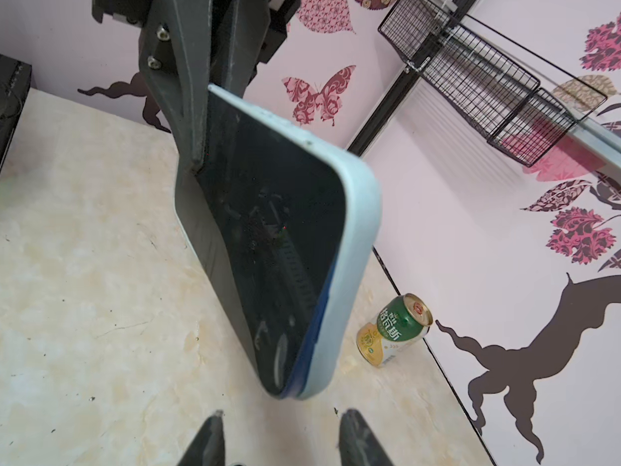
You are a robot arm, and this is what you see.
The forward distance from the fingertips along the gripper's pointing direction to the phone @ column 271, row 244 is 32 millimeters.
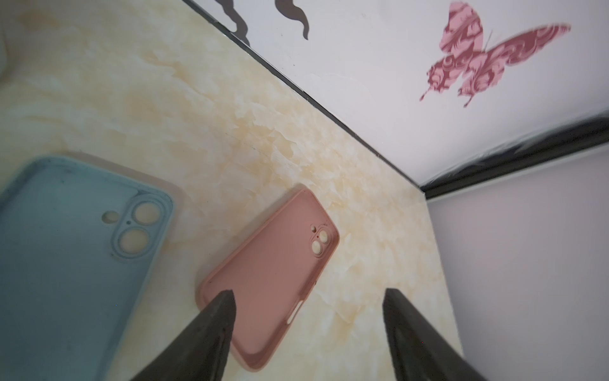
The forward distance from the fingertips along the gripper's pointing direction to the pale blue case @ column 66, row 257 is 27 millimeters.
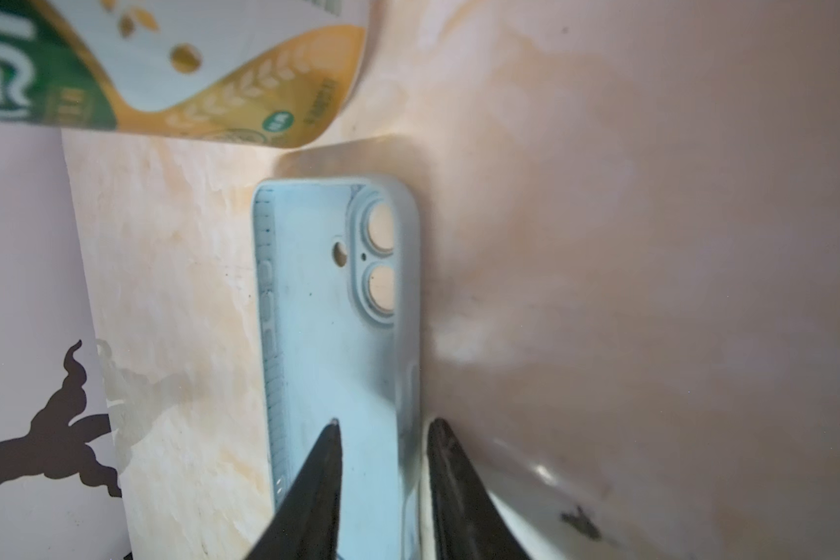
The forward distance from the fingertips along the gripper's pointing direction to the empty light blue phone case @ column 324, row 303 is 39 millimeters.
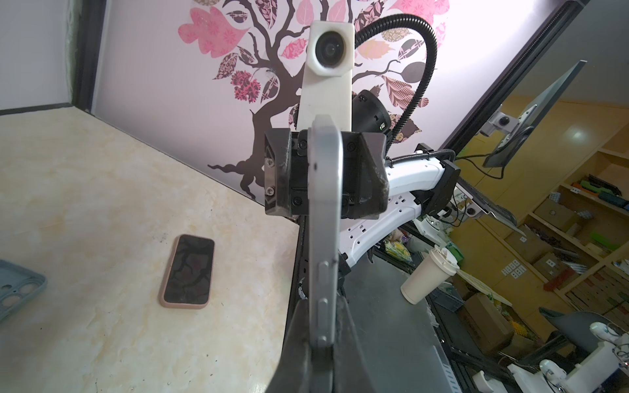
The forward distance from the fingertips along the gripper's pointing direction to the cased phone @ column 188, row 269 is 248 millimeters.
